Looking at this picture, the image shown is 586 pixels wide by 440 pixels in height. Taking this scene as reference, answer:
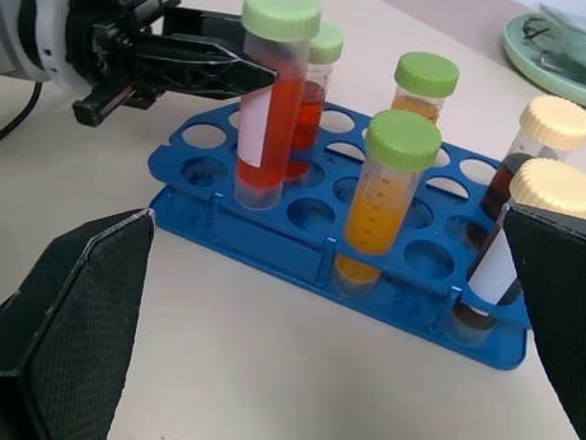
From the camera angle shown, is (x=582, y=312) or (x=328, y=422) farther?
(x=328, y=422)

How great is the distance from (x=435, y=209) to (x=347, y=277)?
0.07m

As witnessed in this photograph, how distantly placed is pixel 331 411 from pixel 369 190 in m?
0.11

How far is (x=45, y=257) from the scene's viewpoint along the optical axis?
2.87 inches

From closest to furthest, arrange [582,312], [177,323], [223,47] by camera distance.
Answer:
[582,312] < [223,47] < [177,323]

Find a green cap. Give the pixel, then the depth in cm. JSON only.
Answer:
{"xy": [282, 14], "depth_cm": 21.4}

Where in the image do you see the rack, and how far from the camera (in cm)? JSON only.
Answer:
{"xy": [301, 233], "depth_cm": 27.5}

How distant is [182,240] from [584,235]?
10.27 inches

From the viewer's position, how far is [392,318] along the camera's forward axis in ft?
0.95

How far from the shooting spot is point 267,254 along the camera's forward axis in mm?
296

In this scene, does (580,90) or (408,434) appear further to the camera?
(580,90)

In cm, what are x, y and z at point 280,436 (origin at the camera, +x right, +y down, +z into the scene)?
(-0.6, 10.0, 24.0)

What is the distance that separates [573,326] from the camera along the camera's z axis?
79 millimetres

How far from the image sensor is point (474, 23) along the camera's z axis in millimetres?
602

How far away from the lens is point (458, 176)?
12.90 inches

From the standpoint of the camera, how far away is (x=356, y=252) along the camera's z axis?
272 millimetres

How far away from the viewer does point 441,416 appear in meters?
0.26

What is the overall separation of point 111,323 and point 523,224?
7.5 cm

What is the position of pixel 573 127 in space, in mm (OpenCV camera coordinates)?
(140, -46, 252)
